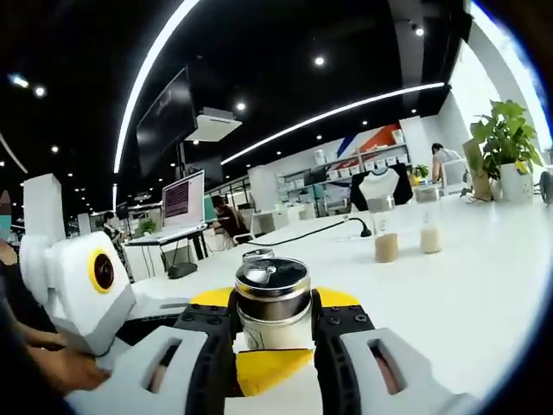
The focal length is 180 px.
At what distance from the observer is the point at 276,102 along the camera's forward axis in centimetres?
325.2

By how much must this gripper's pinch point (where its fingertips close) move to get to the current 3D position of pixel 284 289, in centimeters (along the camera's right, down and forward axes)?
(-0.6, -1.4, -4.3)

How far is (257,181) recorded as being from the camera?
19.481ft

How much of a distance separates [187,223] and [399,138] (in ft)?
16.519

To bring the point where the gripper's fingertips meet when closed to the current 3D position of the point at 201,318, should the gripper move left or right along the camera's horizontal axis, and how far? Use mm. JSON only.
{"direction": "left", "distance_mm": 44}

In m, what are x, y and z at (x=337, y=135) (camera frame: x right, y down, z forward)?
(1.908, -2.213, 5.054)

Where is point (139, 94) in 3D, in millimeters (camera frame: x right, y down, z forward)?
(-1637, -1365, 1419)

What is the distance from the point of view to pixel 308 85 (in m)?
2.781

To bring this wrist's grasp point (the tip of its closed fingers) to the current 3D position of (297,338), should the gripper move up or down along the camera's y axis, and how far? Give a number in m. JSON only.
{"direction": "down", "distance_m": 0.024}

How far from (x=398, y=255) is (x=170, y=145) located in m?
0.891

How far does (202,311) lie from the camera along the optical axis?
7.2 centimetres

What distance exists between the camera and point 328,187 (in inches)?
205.83

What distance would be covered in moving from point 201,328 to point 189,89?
0.808 meters

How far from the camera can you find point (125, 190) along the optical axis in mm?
4692

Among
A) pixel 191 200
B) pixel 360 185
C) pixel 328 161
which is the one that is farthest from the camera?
pixel 328 161

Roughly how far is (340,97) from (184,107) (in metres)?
3.752

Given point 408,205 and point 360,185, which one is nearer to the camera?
point 408,205

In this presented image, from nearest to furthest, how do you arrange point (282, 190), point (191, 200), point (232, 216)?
point (191, 200), point (232, 216), point (282, 190)

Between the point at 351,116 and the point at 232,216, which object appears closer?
the point at 232,216

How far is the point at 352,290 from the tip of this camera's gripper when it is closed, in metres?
0.160

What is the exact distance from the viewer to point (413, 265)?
22.9cm

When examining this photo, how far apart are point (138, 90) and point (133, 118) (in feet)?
4.402

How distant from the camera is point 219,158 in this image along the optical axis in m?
2.009

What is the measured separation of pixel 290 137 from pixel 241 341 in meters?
5.562

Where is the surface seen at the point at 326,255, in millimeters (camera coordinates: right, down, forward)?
(126, 118, 426)

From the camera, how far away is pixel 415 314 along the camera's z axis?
128 millimetres
